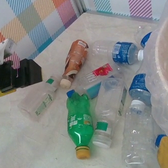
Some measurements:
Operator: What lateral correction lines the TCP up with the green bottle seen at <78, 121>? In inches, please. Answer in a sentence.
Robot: To be in line with the green bottle seen at <78, 121>, the fingertips should slide 2.0 in to the right.
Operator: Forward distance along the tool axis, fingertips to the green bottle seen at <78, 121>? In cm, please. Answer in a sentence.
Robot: In the pointing direction, the distance still to close between the jaws and the green bottle seen at <78, 121> is 29.7 cm.
